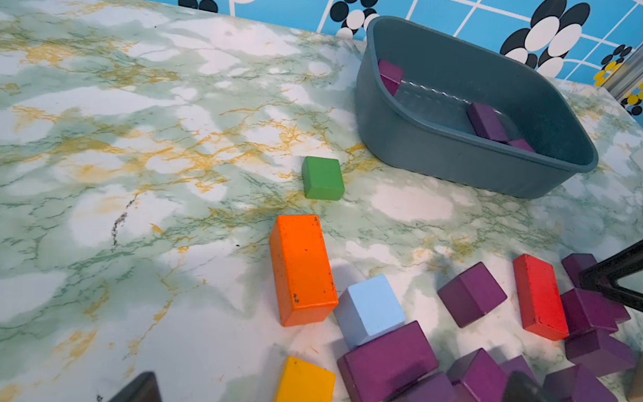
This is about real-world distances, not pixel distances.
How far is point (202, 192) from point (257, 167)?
4.9 cm

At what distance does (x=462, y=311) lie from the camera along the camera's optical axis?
0.839ft

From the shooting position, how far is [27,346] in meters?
0.175

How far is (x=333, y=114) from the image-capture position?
1.160 feet

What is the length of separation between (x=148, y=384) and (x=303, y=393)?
4.53 inches

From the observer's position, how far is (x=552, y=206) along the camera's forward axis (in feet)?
1.271

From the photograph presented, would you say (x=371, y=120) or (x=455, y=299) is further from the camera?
(x=371, y=120)

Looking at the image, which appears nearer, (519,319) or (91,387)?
(91,387)

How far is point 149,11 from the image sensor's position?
34.8cm

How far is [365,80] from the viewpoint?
322 mm

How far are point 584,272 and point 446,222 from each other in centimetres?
12.6

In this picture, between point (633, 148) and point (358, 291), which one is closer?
point (358, 291)

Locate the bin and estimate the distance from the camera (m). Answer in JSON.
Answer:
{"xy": [431, 146], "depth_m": 0.300}

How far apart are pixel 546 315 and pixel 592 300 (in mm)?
40

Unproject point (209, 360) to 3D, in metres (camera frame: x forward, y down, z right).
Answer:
(0.197, 0.083, -0.062)

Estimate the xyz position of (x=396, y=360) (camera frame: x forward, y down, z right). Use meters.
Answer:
(0.217, 0.091, 0.047)

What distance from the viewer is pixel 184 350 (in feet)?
0.643

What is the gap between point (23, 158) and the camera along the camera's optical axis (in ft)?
0.740
